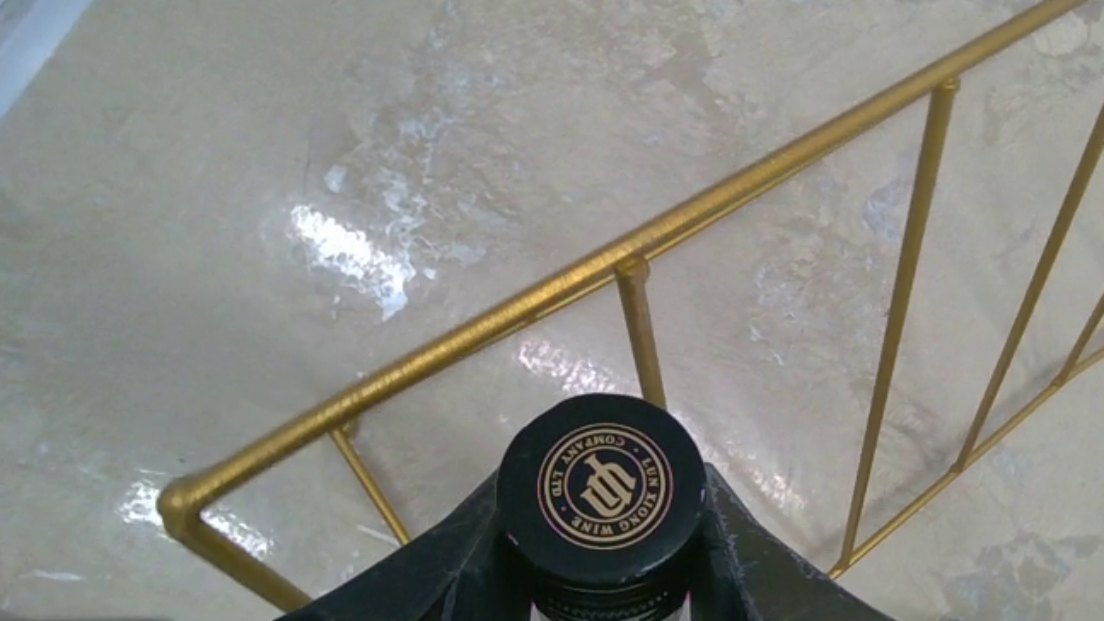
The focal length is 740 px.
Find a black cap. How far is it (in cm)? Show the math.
Pixel: (601, 471)
Opposite edges: (498, 495), (696, 532)
Size in pixels = √((696 − 498)² + (532 − 495)²) = 201 px
Actual size ≈ 2.8 cm
Depth = focal length × actual size ÷ size in pixels = 740 × 2.8 ÷ 201 = 10.3 cm
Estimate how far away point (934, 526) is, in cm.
40.4
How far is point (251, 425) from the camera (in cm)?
30.2
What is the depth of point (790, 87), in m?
0.38
